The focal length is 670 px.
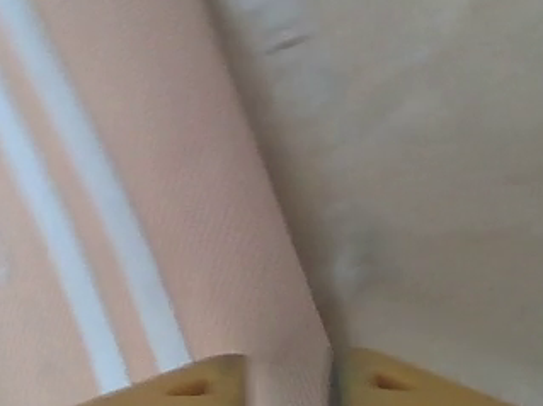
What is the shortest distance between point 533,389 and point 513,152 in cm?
3.6

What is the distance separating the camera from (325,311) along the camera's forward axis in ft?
0.354

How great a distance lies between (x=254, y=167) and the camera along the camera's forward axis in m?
0.104

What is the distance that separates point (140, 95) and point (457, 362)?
0.063 metres

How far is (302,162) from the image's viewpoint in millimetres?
103

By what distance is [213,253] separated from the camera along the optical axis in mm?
103

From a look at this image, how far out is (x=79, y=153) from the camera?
108mm

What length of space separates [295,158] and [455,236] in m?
0.027

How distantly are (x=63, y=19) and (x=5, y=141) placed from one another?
0.027m

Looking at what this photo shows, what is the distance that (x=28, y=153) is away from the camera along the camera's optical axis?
0.377 feet

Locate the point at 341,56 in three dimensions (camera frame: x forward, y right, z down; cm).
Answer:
(9.8, 1.0, -2.2)

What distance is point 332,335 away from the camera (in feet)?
0.356

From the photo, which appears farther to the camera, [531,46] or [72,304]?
[72,304]

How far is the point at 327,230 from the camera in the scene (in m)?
0.105

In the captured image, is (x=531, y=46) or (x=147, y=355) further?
(x=147, y=355)

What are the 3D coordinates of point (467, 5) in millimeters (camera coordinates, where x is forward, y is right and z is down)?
(89, 27, -27)

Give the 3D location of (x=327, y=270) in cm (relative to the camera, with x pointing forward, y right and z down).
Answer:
(10.6, 0.9, 1.0)

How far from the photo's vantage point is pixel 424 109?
9.5 centimetres

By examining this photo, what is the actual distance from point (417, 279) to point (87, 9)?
0.214 ft

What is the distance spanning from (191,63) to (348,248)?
0.037 meters
